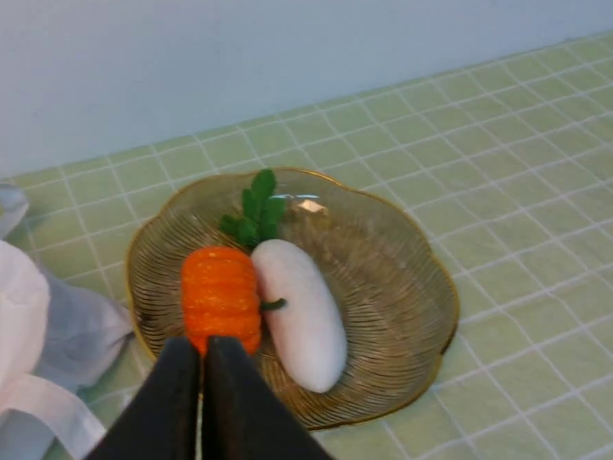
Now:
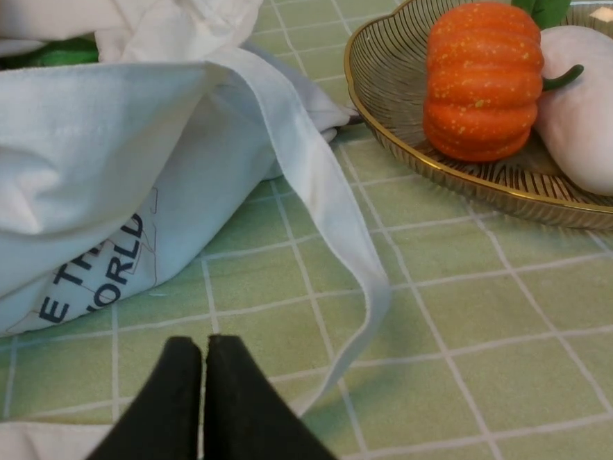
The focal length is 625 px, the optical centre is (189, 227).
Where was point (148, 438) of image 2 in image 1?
on the gripper
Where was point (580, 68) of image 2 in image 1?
[283, 300]
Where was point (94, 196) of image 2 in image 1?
out of view
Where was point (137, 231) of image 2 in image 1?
out of view
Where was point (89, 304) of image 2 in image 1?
out of view
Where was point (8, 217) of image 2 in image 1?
out of view
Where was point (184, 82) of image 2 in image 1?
out of view
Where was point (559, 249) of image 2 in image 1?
hidden
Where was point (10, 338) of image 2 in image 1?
out of view
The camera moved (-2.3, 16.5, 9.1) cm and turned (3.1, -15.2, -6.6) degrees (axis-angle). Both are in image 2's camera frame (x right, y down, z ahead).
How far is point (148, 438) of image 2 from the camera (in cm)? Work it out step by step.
Same point in image 1: it moves with the camera, so can't triangulate
Estimated depth ~ 8.0 cm
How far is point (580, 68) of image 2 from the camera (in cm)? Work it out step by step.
Same point in image 1: (283, 300)
Lens distortion: small
Corrected for the turn = (283, 300) rotated by (-3.1, 15.2, 6.6) degrees = (453, 363)
Disparity in y = 363 - 68 = 295 px
Pixels from centre = 363 - 227 = 136 px
Depth = (focal length * move down - pixels from centre * move ahead) / disparity = (625 * 16.5 - 136 * 9.1) / 295 = (10312.5 - 1237.6) / 295 = 9074.9 / 295 = 30.8 cm
